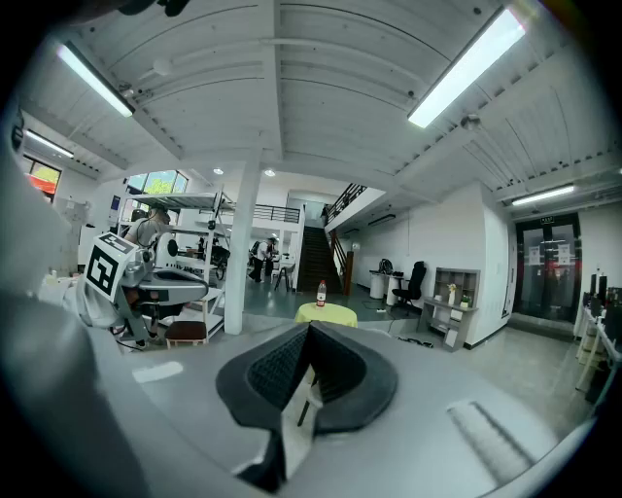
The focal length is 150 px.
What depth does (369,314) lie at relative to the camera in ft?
8.647

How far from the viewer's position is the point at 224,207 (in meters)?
2.010

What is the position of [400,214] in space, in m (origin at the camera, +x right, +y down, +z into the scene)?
(2.585, -0.979, 3.813)

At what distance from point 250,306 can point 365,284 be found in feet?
14.630

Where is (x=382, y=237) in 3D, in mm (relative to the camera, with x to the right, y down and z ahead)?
(2403, -355, 4688)

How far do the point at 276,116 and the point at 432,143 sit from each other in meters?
1.977

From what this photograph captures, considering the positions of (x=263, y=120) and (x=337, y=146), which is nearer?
(x=263, y=120)

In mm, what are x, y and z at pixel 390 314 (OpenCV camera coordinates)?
(1603, 1356, 2638)

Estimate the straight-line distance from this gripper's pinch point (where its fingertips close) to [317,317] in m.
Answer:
1.320

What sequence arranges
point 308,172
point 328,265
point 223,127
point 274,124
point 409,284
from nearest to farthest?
point 274,124 < point 223,127 < point 308,172 < point 409,284 < point 328,265

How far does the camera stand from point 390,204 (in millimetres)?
3561

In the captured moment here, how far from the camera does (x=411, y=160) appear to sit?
1.814m

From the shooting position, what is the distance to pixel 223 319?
6.347ft

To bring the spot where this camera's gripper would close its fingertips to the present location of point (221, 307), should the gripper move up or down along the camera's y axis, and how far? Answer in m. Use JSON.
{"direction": "down", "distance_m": 0.936}

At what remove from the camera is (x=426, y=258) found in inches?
110.01

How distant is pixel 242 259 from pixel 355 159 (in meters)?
2.299

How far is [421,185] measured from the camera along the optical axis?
2.345 meters

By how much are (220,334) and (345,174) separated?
3.089m

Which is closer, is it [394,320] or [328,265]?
[394,320]

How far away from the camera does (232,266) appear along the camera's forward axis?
1880 millimetres

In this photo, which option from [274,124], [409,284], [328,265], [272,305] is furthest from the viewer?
[328,265]

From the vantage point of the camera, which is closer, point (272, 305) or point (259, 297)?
point (272, 305)

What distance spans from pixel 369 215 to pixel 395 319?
3.328m

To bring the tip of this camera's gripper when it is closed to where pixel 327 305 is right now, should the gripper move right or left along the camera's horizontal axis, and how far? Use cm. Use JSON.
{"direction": "right", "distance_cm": 18.9}

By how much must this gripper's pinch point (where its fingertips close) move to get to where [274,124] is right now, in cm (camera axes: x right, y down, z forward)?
(-41.8, -147.7, 125.2)

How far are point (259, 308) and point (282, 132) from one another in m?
2.684

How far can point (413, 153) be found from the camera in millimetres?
1644
